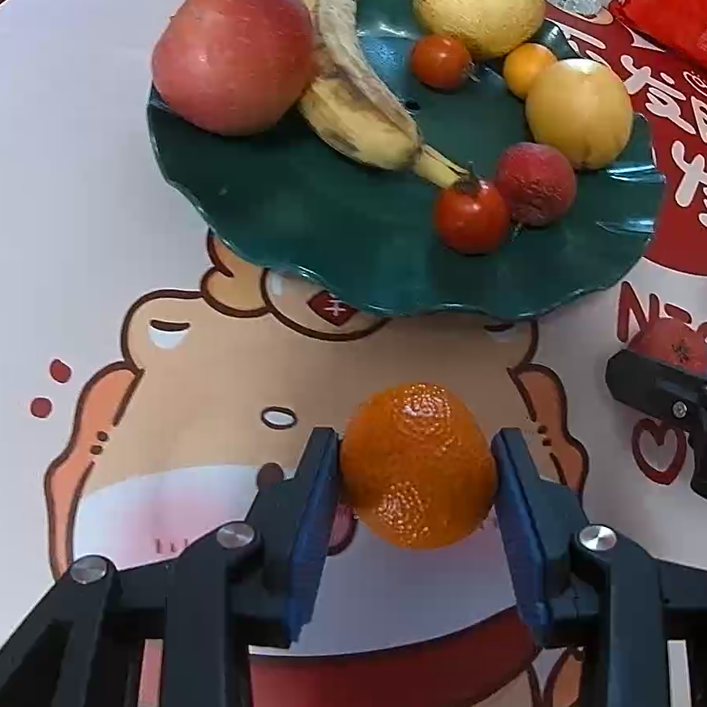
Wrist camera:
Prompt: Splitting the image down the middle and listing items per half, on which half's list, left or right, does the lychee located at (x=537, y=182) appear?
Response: right

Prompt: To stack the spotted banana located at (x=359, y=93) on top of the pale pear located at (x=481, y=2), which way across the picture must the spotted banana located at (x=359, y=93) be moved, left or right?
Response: right

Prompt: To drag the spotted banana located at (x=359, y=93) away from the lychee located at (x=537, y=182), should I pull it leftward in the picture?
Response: yes

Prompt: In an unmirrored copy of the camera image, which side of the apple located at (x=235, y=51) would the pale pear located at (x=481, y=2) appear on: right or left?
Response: right

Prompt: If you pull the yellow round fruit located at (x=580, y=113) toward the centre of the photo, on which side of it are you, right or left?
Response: left

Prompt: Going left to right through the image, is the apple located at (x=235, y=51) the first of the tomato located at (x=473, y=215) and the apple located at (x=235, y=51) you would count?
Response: yes

